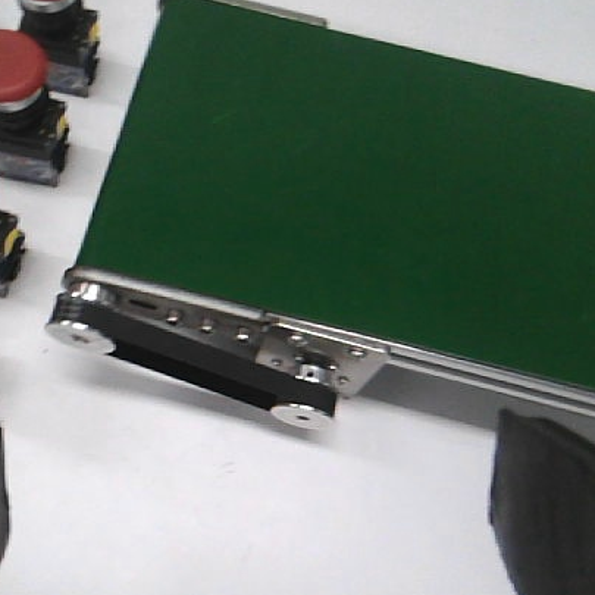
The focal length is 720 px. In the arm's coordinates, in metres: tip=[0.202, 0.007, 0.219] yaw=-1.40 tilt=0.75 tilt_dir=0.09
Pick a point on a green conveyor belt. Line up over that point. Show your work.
Green conveyor belt: pixel (397, 194)
Spot straight below the gripper: (191, 570)
Gap right in the picture ≈ 0.078 m
Gap up in the picture ≈ 0.152 m
Picture right, in the arm's axes = (cos(yaw), sin(yaw)) = (cos(-1.40), sin(-1.40)) = (0.170, -0.985)
Picture up, in the arm's axes = (-sin(yaw), cos(yaw)) = (0.985, 0.170)
Move = gap right × picture right + gap up × picture up = 0.078 × (0.170, -0.985) + 0.152 × (0.985, 0.170) = (0.163, -0.051) m
Goal = tip + move = (0.202, 0.007) + (0.163, -0.051) = (0.365, -0.044) m
Distance to move = √(0.163² + (-0.051)²) = 0.171 m
Already lined up (within 0.02 m)? 0.171 ≥ 0.02, so no
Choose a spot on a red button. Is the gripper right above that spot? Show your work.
Red button: pixel (2, 63)
Spot straight below the gripper: (191, 570)
Gap right in the picture ≈ -0.095 m
Gap up in the picture ≈ 0.199 m
Picture right, in the arm's axes = (cos(yaw), sin(yaw)) = (cos(-1.40), sin(-1.40)) = (0.170, -0.985)
Picture up, in the arm's axes = (-sin(yaw), cos(yaw)) = (0.985, 0.170)
Move = gap right × picture right + gap up × picture up = -0.095 × (0.170, -0.985) + 0.199 × (0.985, 0.170) = (0.180, 0.127) m
Goal = tip + move = (0.202, 0.007) + (0.180, 0.127) = (0.382, 0.134) m
Distance to move = √(0.180² + 0.127²) = 0.220 m
Lined up (within 0.02 m)? 0.220 ≥ 0.02, so no
